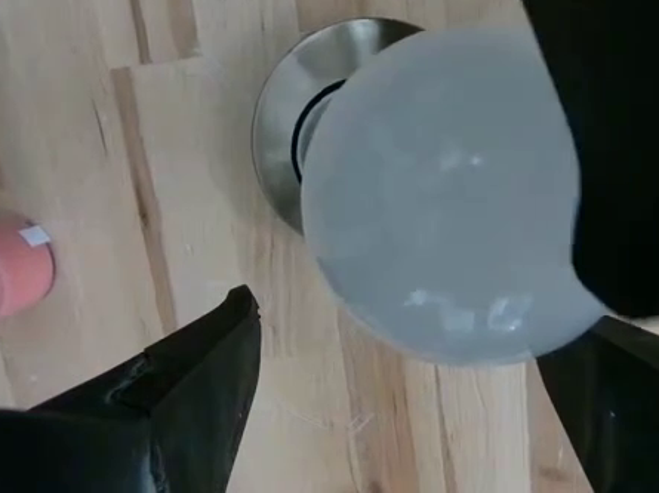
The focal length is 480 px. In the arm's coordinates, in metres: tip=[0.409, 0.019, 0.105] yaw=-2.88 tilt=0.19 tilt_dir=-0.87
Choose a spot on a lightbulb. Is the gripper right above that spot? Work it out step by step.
Lightbulb: pixel (442, 172)
Going straight down, the gripper lands at: (398, 224)
Gap right in the image: about 0.005 m
Gap up in the image: about 0.033 m
Image right, in the arm's axes = (cos(yaw), sin(yaw)) = (cos(-2.88), sin(-2.88)) = (-0.966, -0.259)
Image up, in the arm's axes = (-sin(yaw), cos(yaw)) = (0.259, -0.966)
Move = gap right * image right + gap up * image up = 0.005 * (-0.966, -0.259) + 0.033 * (0.259, -0.966) = (0.004, -0.033) m
Target = tip + move = (0.409, 0.019) + (0.004, -0.033) = (0.413, -0.014) m
Length of the move = sqrt(0.004^2 + (-0.033)^2) = 0.033 m
Lined up (within 0.02 m)? 0.033 >= 0.02, so no
